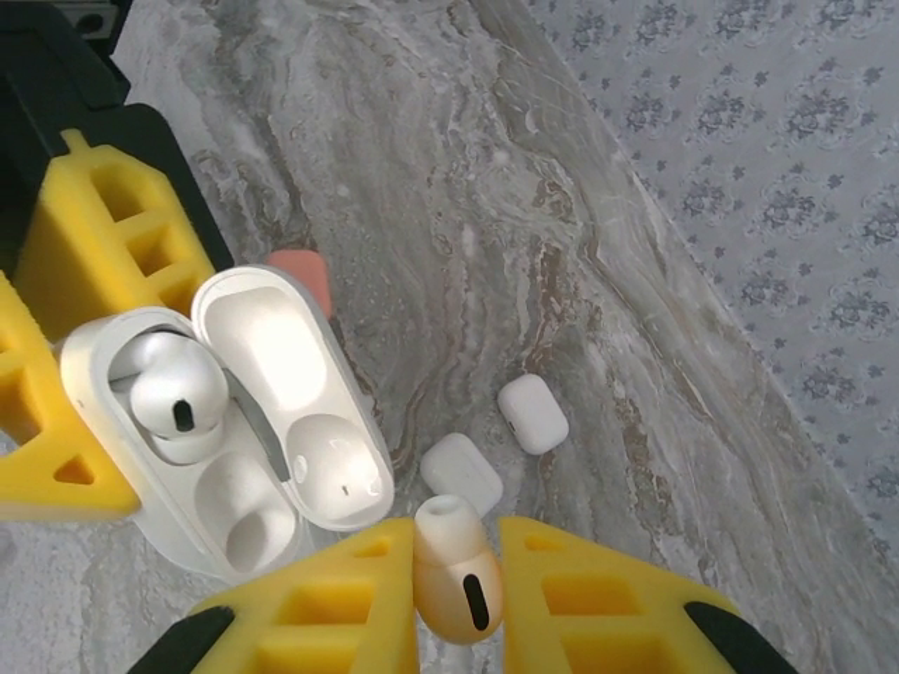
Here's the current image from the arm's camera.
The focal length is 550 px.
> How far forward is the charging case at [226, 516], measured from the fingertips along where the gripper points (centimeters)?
roughly 1.1 cm
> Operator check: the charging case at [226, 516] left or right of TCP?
left
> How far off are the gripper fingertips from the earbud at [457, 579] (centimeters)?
roughly 1.0 cm
